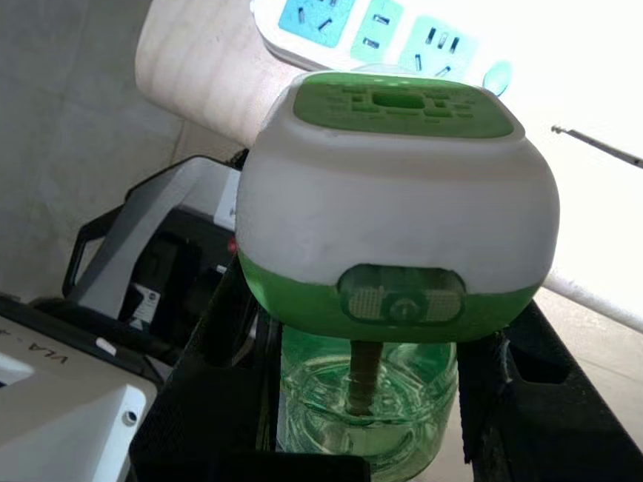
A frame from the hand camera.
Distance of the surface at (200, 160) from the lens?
Maybe 830 mm.
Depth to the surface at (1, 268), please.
The depth is 1219 mm.
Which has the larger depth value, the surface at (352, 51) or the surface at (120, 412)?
The surface at (120, 412) is further.
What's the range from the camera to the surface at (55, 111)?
About 1151 mm from the camera.
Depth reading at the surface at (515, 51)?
232 mm, roughly.
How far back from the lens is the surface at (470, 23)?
The surface at (470, 23) sits about 233 mm away.
